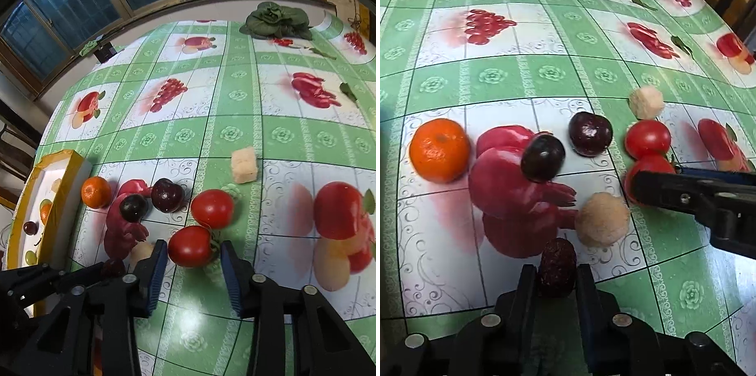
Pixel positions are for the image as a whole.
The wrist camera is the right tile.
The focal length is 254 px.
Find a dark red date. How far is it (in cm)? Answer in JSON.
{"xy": [556, 272], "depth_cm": 11.4}
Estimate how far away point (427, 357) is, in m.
0.060
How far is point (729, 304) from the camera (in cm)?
14.6
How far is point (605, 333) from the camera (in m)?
0.075
